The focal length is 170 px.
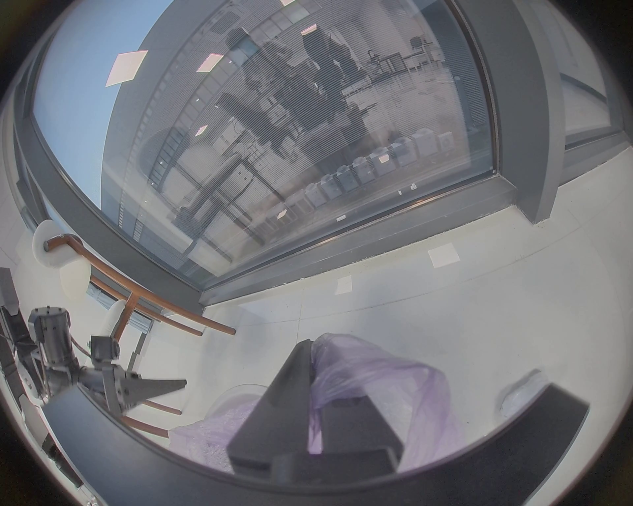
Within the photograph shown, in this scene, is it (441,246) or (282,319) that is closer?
(441,246)

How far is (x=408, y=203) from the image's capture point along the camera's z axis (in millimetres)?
412

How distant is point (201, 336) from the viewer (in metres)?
0.70

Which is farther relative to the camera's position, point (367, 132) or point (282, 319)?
point (282, 319)

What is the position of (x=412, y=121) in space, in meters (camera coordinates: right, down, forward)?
(0.201, -0.276, 0.268)

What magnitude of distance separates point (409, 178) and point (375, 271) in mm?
249

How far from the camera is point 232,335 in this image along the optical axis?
1.882 ft

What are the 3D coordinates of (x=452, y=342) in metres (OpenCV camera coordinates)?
(0.244, 0.157, 0.232)

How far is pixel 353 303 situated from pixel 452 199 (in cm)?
35.6

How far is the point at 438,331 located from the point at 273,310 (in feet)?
1.51

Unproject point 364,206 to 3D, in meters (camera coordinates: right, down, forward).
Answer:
(0.136, -0.132, 0.450)

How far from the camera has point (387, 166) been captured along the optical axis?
0.35 m

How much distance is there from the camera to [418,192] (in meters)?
0.39

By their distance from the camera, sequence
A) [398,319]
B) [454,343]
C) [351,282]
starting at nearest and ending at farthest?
[454,343] < [398,319] < [351,282]

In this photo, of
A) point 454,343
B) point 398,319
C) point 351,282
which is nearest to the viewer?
point 454,343

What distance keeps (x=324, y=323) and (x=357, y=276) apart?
148 millimetres

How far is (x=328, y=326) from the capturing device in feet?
1.30

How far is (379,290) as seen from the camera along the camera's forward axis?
0.38 m

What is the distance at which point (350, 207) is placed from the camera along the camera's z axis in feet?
1.50

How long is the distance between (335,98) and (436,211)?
0.33 meters

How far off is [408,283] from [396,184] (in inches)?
9.54

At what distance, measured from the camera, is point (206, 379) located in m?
0.51

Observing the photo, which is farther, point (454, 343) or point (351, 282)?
point (351, 282)
